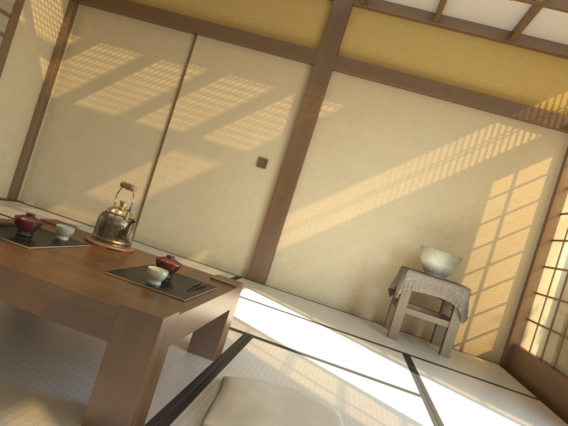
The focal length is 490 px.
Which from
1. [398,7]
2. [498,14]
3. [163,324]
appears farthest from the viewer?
[398,7]

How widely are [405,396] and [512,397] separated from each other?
3.98 ft

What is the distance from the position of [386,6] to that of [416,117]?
3.69 feet

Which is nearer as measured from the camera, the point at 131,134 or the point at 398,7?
the point at 398,7

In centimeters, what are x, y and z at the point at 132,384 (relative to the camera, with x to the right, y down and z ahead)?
(-41, 46, 132)

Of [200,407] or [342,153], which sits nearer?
[200,407]

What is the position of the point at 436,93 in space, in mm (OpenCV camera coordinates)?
(1452, -1135, 4673)

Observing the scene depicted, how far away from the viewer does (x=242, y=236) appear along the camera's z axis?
195 inches

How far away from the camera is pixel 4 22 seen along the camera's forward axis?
14.3 ft

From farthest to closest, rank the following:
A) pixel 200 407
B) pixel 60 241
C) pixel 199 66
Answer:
pixel 199 66
pixel 60 241
pixel 200 407

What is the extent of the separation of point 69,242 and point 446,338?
10.2ft

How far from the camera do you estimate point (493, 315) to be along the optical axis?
4.58 meters

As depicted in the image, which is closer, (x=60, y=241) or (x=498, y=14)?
(x=60, y=241)

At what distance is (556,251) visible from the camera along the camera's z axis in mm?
4315

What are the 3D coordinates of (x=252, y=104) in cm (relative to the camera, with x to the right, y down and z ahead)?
(-32, -111, 499)

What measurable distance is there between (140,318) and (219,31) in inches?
167

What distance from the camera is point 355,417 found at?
6.67 feet

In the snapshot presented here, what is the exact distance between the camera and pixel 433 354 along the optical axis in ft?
12.9

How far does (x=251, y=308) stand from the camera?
354 cm

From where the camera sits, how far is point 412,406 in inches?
95.7

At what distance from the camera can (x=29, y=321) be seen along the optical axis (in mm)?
1959

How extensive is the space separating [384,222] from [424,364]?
1.61 m

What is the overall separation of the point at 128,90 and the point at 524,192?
13.4 ft
